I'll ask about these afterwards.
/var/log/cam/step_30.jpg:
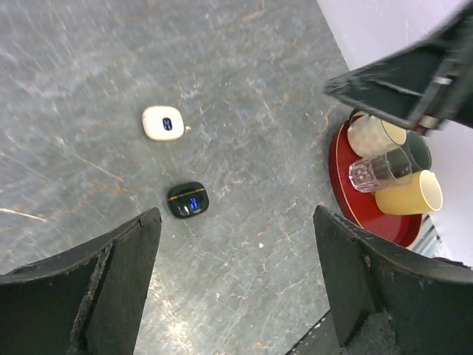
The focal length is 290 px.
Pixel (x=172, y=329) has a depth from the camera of 33.4 cm.
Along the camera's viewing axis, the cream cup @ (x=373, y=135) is 56.8 cm out.
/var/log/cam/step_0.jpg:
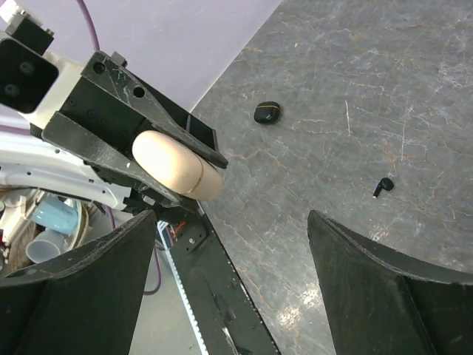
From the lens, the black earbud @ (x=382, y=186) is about 39.2 cm away.
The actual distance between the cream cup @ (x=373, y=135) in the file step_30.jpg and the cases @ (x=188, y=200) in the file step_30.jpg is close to 40.2 cm.
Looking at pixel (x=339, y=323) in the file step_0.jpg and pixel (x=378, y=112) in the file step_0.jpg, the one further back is pixel (x=378, y=112) in the file step_0.jpg.
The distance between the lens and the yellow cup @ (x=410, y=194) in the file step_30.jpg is 54.6 cm.
